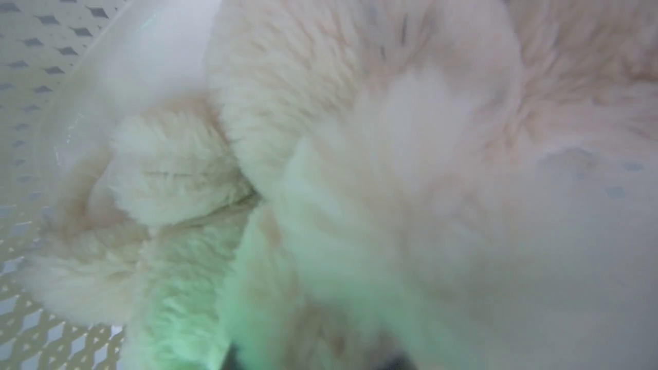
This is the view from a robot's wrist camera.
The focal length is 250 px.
Operator: Find the depth of the surface at x=116, y=44.
Robot: 14.5 cm
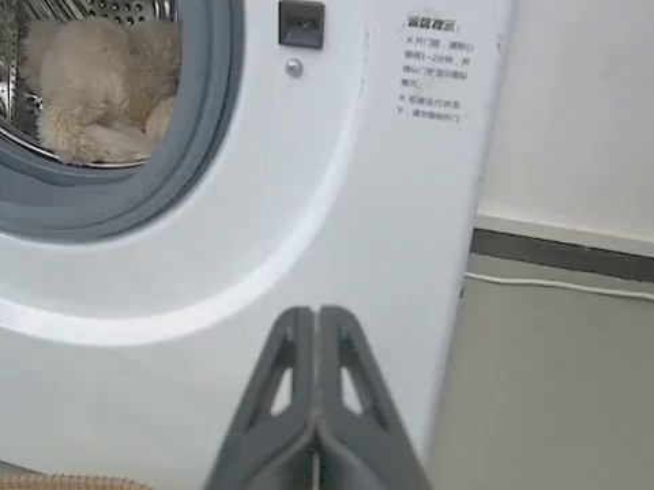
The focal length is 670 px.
Operator: Find the depth of the surface at x=428, y=385.
Robot: 44.0 cm
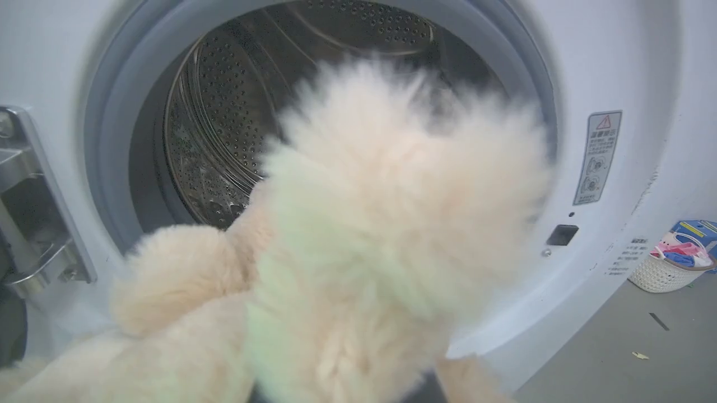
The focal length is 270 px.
Operator: Find the depth of the surface at x=142, y=179.
Robot: 21.6 cm
